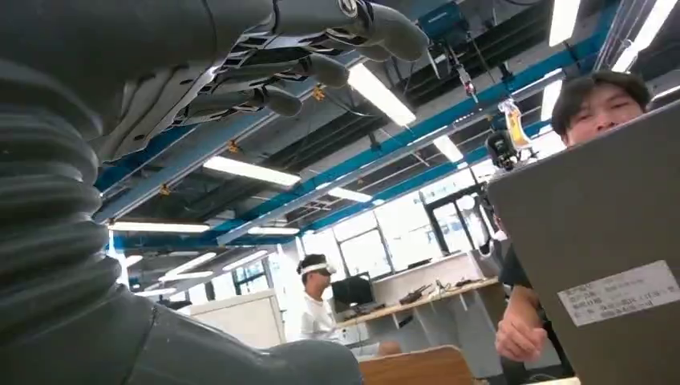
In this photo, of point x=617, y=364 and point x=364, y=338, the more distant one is point x=364, y=338.
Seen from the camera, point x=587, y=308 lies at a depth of 22 centimeters.
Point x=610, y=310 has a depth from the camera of 22 centimeters.
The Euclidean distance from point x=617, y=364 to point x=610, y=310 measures 4 centimeters.
